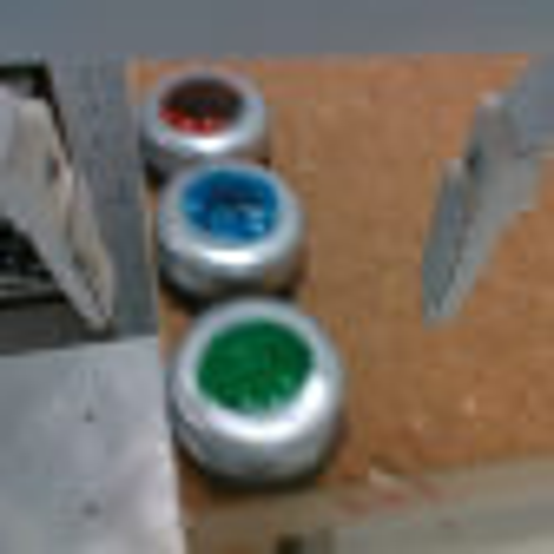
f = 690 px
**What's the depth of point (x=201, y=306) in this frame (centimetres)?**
~31.3 cm

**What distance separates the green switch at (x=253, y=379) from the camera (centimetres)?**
~25.6 cm

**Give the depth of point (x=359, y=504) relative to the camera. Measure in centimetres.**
~28.3 cm

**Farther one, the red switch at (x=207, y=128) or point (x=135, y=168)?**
point (x=135, y=168)

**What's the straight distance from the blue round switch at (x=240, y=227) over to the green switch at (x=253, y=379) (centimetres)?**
~7.5 cm

